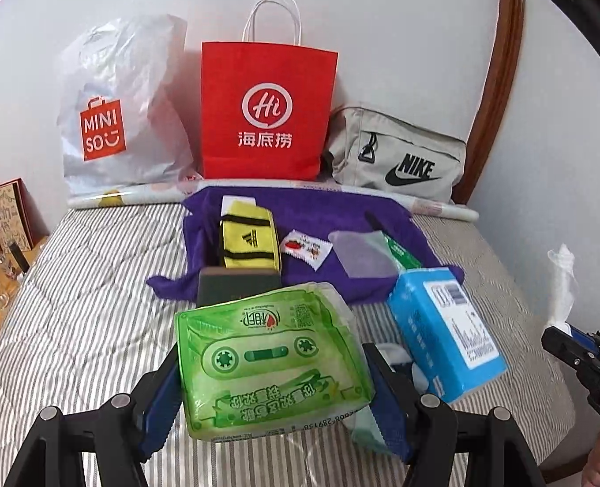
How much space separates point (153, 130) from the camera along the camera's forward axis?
0.36 meters

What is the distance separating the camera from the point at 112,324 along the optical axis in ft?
0.78

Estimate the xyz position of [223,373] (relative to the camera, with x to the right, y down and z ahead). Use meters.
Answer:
(-0.027, 0.046, 0.086)

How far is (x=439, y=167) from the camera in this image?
527mm

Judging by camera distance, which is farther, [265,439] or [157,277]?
[157,277]

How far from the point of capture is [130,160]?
0.36 m

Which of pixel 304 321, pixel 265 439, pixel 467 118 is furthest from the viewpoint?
pixel 467 118

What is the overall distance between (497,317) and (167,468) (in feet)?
1.62

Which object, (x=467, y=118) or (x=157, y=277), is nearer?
(x=157, y=277)

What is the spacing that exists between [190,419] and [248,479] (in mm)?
150

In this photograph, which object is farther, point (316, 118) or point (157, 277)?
point (316, 118)

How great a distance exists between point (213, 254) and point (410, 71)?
608 millimetres

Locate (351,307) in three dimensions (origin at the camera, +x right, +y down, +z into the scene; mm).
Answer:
(64, 77, 321)

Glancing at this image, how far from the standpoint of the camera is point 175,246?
352 millimetres

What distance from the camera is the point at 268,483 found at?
155 mm

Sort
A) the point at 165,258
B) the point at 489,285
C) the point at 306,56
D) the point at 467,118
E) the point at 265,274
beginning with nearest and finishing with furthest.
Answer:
the point at 265,274 < the point at 165,258 < the point at 306,56 < the point at 489,285 < the point at 467,118

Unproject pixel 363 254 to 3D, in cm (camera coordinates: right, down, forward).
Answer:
(9.0, 1.5, 37.8)

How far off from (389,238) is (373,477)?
347mm

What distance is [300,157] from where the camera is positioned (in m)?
0.50

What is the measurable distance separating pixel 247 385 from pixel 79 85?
493 millimetres

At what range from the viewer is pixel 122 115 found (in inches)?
12.46

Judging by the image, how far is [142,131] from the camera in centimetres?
34.5

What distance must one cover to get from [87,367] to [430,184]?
2.161 feet
